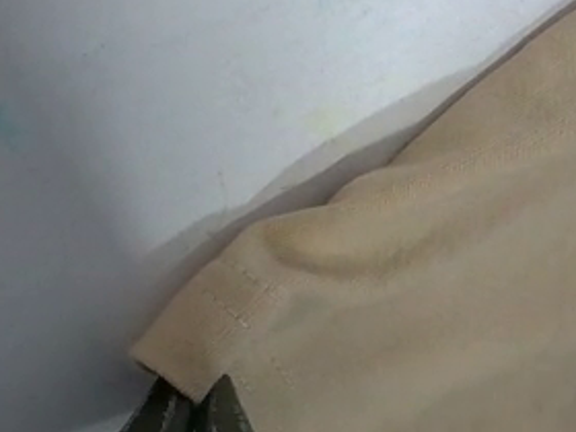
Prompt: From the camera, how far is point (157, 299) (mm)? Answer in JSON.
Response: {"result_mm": 140}

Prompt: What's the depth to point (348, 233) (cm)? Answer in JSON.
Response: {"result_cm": 14.8}

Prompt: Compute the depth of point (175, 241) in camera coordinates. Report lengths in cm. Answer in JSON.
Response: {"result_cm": 13.7}

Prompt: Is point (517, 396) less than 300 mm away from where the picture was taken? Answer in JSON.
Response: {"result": true}

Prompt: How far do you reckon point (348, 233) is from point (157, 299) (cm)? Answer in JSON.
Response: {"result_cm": 3.7}

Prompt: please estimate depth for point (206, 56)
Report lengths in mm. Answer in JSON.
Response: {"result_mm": 126}

